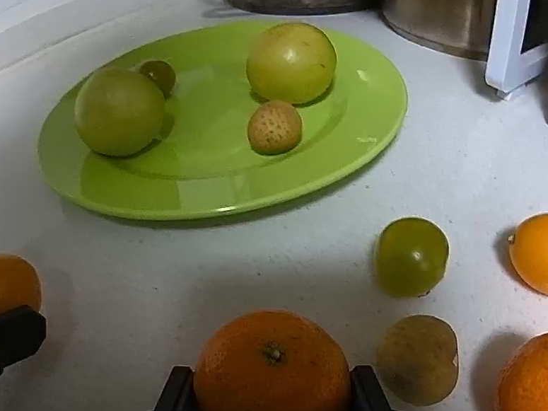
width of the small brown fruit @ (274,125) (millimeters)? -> 26
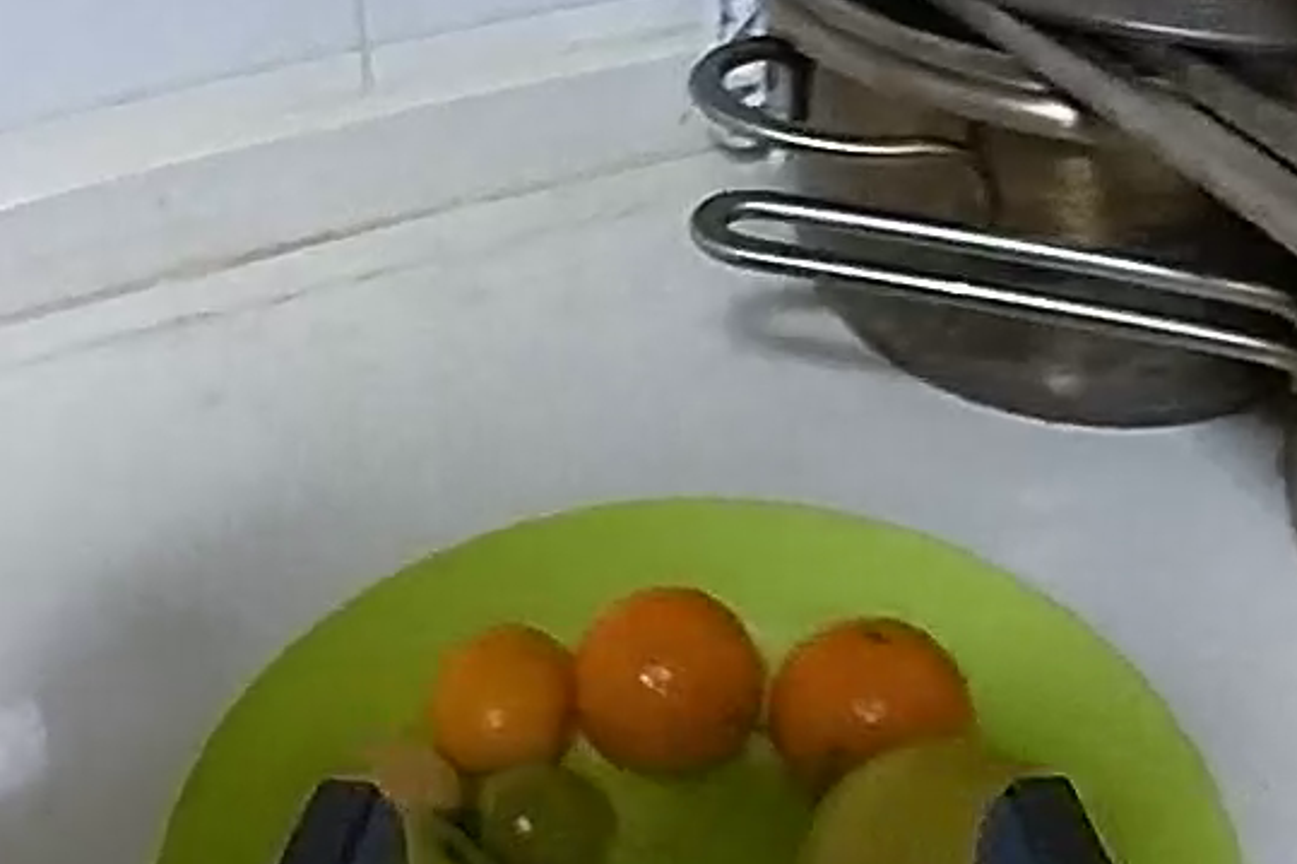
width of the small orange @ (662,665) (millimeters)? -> 39
